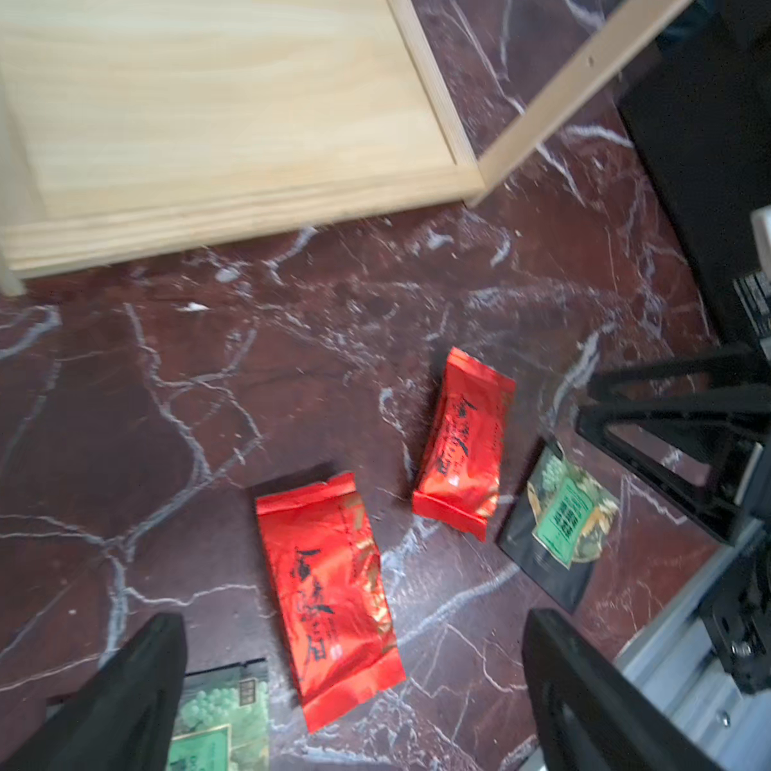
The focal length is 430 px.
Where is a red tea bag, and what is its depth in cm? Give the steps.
Location: (322, 552)
Endpoints: (281, 613), (383, 590)
Apparent size = √((383 - 281)² + (613 - 590)²) = 105 px
Physical size ≈ 5.5 cm
Distance from the camera = focal length · physical size / apparent size = 430 · 5.5 / 105 = 22.5 cm
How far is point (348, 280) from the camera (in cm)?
28.1
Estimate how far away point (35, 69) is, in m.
0.209
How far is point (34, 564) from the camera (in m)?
0.184
